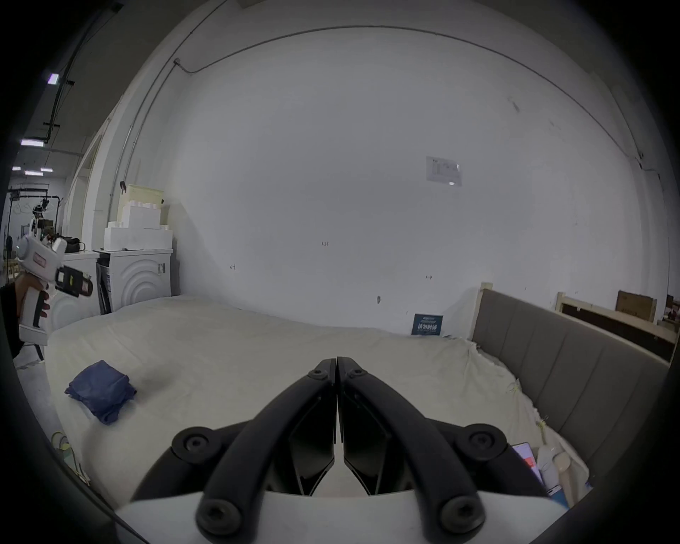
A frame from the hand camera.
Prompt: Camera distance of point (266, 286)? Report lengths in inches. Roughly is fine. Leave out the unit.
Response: 48

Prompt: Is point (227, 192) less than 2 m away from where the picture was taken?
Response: yep

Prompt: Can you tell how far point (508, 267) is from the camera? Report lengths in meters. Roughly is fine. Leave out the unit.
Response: 0.97

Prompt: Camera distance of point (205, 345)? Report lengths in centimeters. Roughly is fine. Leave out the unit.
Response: 66

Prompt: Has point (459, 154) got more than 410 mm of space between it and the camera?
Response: yep

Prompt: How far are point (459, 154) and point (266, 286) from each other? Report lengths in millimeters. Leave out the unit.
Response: 1475

